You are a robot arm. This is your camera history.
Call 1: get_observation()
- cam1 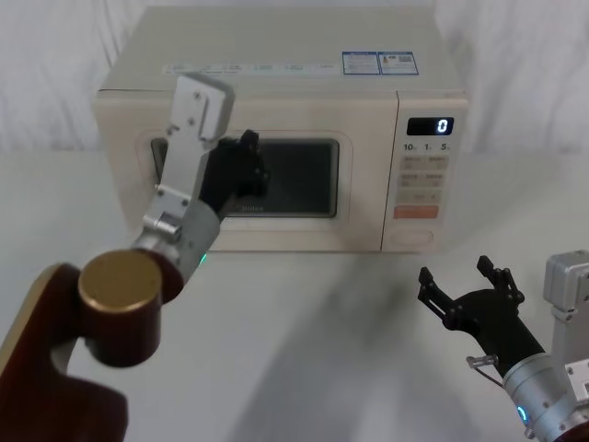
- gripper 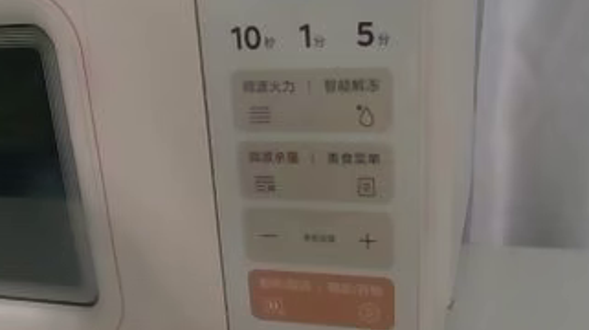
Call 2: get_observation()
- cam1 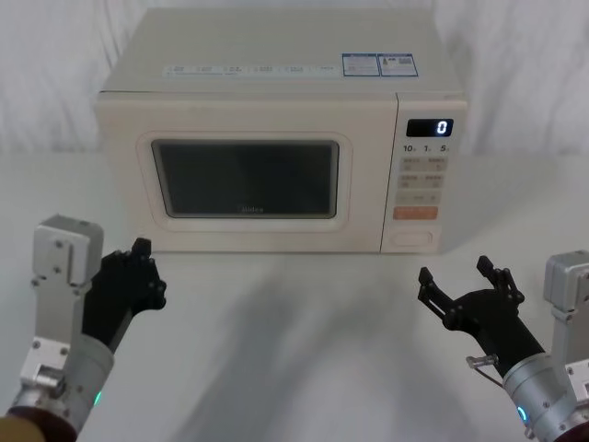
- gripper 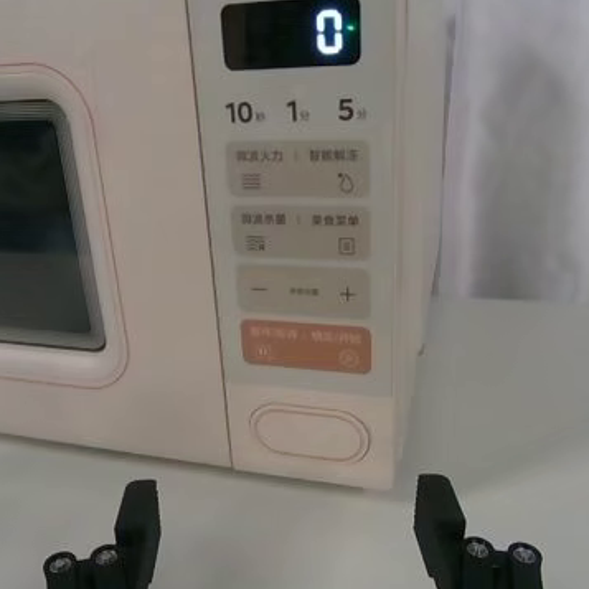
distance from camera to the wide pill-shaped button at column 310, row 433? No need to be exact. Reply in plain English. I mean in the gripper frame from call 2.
It's about 306 mm away.

